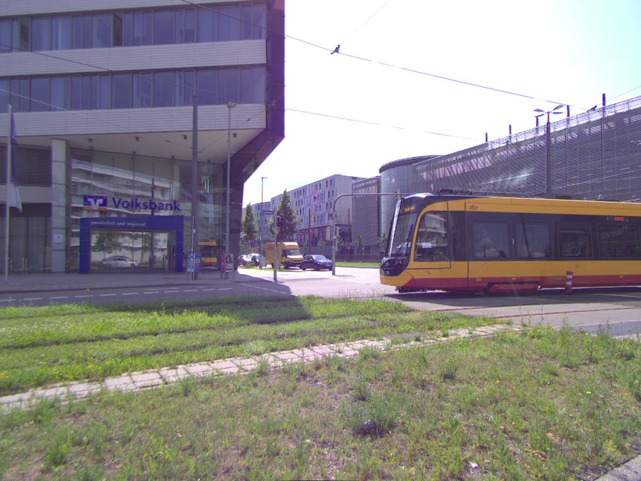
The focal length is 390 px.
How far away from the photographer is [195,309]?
8.77m

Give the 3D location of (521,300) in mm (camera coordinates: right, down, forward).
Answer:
(5788, 1667, 11369)

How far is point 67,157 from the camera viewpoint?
2678 centimetres

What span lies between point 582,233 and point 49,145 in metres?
30.0

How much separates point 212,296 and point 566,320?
8873mm

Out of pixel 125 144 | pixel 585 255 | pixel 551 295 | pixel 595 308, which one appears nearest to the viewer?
pixel 595 308

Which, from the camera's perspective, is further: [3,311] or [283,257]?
[283,257]

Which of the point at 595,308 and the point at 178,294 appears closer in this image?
the point at 595,308

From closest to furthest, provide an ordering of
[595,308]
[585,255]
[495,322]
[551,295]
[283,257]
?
[495,322], [595,308], [551,295], [585,255], [283,257]

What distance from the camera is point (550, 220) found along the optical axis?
13.9m

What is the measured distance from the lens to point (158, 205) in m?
29.6

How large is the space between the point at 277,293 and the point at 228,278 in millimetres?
7014

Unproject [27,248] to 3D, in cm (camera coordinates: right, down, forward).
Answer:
(-2049, 54, 2748)

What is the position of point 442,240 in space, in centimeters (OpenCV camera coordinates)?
(410, -1, 1321)

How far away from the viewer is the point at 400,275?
1326cm

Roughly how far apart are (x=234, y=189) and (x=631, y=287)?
78.5 feet

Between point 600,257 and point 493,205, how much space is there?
4.79 metres

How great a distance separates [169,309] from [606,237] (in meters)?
18.9

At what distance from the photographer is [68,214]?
2696cm

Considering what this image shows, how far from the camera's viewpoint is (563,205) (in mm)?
14251

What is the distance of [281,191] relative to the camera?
34.8 m

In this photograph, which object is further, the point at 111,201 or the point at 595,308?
the point at 111,201

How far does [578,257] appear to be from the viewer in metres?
14.2
